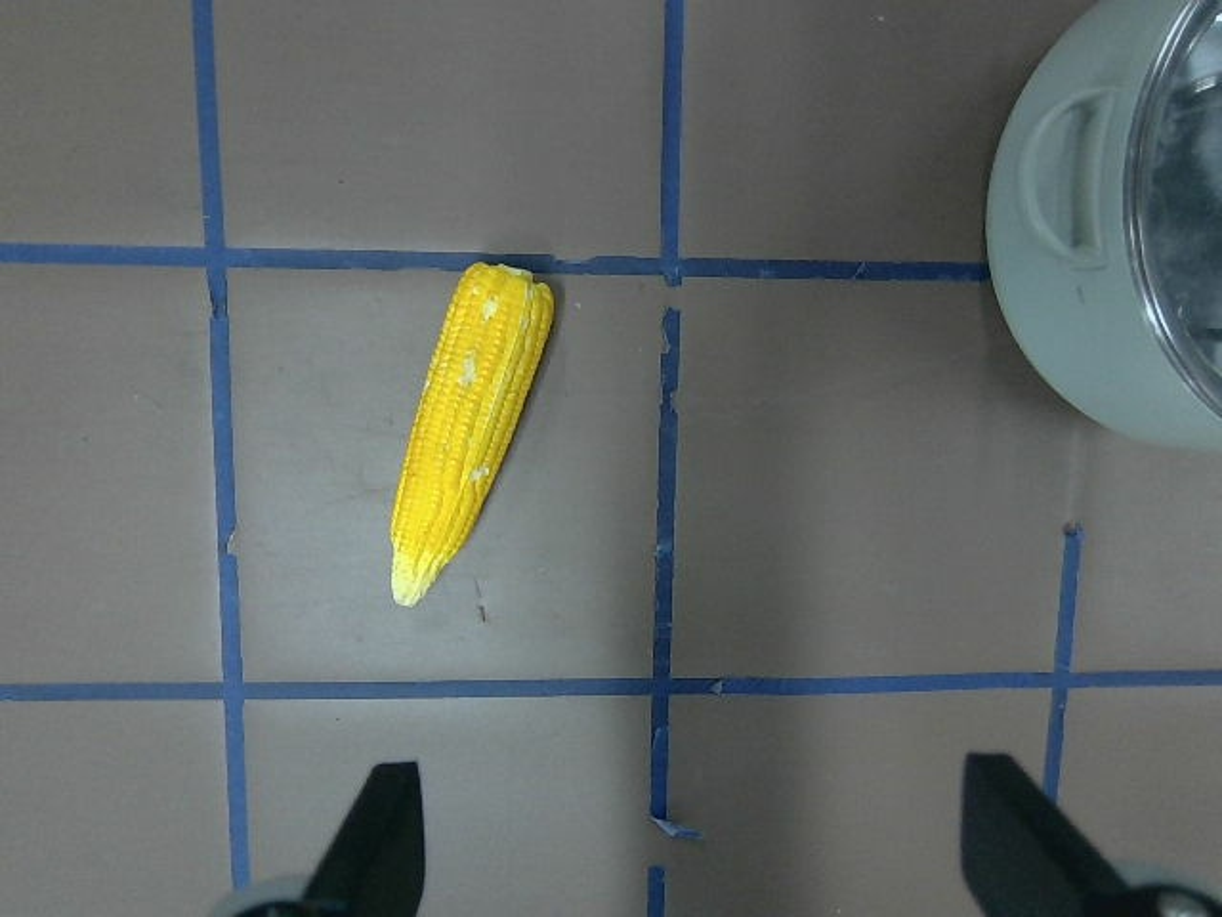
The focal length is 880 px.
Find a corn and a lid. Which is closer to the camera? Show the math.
Corn: pixel (499, 319), depth ≈ 43.8 cm
Lid: pixel (1169, 125), depth ≈ 36.8 cm
Compare the depths: 36.8 < 43.8
Closer to the camera: lid
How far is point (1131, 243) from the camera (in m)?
0.374
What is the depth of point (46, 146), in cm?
44.7
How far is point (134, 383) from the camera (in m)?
0.468
